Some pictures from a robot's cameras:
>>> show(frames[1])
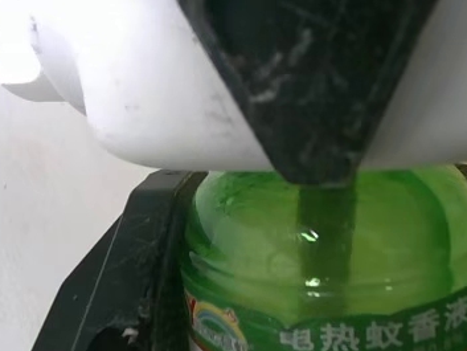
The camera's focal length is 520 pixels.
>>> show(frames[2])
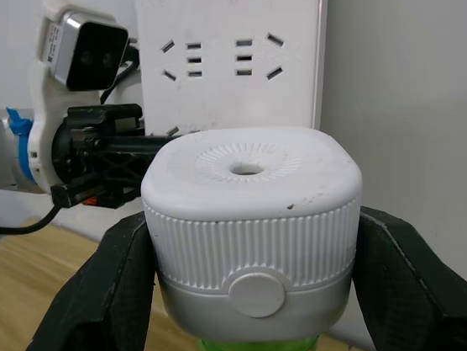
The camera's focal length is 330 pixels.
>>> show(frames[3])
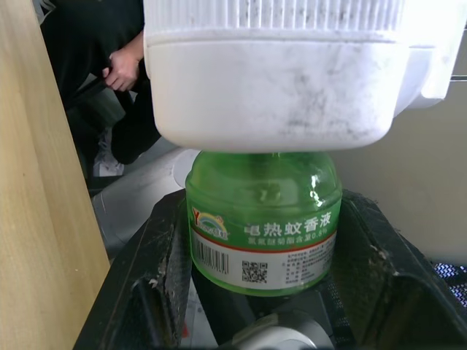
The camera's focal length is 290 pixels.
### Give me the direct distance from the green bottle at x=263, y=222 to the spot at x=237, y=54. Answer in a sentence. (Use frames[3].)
It comes to 3.4 cm.

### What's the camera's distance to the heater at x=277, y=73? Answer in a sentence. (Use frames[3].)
I'd estimate 5.0 cm.

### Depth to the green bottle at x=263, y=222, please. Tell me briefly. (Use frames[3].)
Depth: 6.3 cm.

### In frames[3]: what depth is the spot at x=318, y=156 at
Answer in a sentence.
It's about 6.9 cm away.

